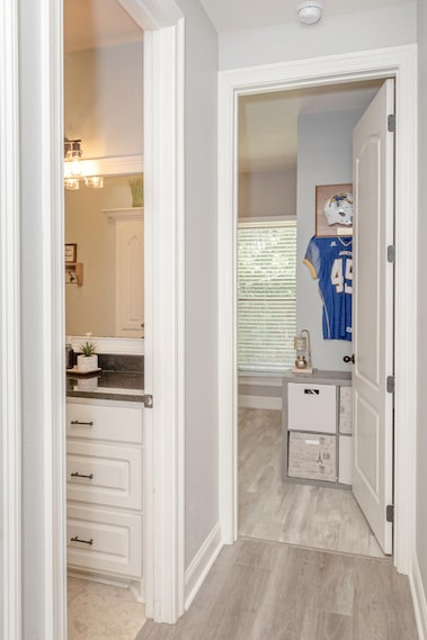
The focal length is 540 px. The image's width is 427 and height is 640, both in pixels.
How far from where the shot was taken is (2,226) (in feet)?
3.37

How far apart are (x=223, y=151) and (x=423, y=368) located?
1417mm

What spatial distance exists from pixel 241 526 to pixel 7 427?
90.1 inches

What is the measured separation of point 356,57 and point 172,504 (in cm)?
218

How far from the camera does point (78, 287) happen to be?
3.11m

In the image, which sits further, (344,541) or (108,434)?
(344,541)

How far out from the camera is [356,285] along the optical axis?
10.9 feet

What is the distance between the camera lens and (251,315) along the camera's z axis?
6417 millimetres

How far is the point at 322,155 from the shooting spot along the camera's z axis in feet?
13.3

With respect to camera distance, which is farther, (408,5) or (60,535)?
(408,5)

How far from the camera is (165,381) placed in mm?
2131

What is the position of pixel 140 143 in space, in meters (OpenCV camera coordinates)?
(-0.41, -0.99, 2.99)

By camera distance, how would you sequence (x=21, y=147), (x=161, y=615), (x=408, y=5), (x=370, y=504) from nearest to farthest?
1. (x=21, y=147)
2. (x=161, y=615)
3. (x=408, y=5)
4. (x=370, y=504)

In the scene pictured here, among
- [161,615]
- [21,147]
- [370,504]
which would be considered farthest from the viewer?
[370,504]

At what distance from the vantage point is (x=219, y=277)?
9.17 ft

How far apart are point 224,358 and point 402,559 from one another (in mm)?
1269

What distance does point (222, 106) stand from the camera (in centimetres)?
276

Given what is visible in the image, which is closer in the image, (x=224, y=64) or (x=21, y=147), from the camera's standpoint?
(x=21, y=147)

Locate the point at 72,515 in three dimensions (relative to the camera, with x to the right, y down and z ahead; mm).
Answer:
(-651, 903, 2427)

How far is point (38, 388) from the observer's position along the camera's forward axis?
120 cm

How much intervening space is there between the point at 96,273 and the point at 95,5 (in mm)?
1355

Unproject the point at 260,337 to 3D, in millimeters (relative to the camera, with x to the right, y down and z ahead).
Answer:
(550, 216, 6406)

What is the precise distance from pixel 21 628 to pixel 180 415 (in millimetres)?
1124
